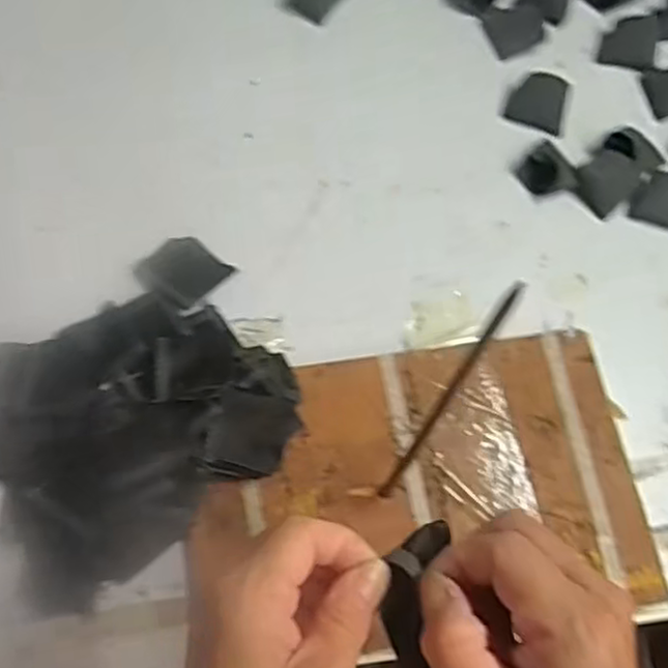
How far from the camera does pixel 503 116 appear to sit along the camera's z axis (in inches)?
23.58

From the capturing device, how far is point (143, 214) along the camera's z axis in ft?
1.697

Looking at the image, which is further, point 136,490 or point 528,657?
point 136,490

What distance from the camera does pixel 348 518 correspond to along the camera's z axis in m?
0.430

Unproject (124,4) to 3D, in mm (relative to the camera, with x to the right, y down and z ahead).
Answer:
(-167, -250, 596)

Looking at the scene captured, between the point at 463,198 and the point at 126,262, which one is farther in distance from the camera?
the point at 463,198

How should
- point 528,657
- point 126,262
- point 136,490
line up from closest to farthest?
point 528,657, point 136,490, point 126,262

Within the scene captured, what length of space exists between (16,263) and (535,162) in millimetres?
373

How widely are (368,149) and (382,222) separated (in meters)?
0.064

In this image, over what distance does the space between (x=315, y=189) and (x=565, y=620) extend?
0.382m

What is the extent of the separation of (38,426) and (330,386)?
0.182 metres

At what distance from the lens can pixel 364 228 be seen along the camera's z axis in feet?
1.768

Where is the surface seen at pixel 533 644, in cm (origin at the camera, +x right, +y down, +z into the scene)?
(6.4, 10.3, 23.6)

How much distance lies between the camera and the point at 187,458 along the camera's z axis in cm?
42.0

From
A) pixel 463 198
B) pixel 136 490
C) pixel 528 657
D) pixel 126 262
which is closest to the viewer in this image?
pixel 528 657

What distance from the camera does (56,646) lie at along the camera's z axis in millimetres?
383

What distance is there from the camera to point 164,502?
0.413 meters

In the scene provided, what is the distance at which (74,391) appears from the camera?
1.432ft

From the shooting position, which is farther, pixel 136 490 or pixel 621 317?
pixel 621 317

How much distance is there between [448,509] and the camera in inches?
17.49

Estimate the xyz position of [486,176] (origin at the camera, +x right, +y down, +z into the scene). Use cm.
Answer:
(10.6, -10.9, 57.5)

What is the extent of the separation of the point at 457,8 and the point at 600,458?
0.380 metres

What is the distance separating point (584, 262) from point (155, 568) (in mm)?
359
